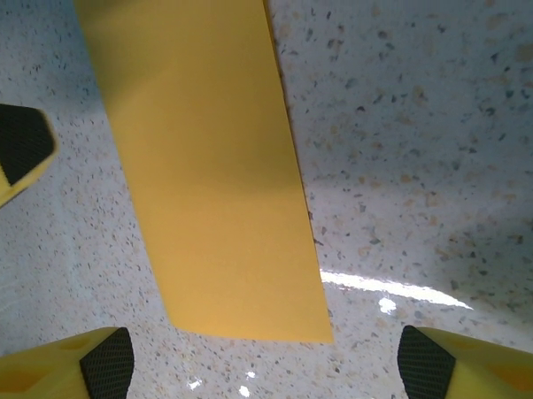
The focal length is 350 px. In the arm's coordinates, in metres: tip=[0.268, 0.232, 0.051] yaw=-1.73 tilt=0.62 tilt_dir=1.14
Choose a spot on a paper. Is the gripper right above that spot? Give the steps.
Paper: at (187, 77)
Going straight down, the gripper lands at: (333, 279)
Gap right in the picture ~ -0.065 m
Gap up in the picture ~ 0.073 m
Picture right, in the arm's axes = (cos(yaw), sin(yaw)) = (cos(-1.73), sin(-1.73)) = (-0.159, -0.987)
Picture up, in the arm's axes = (-sin(yaw), cos(yaw)) = (0.987, -0.159)
Move = gap right * picture right + gap up * picture up = -0.065 * (-0.159, -0.987) + 0.073 * (0.987, -0.159) = (0.082, 0.053) m
New position = tip + move = (0.268, 0.232) + (0.082, 0.053) = (0.350, 0.285) m
Distance to move = sqrt(0.082**2 + 0.053**2) = 0.098 m
Lined up (within 0.02 m)? 0.098 >= 0.02, so no
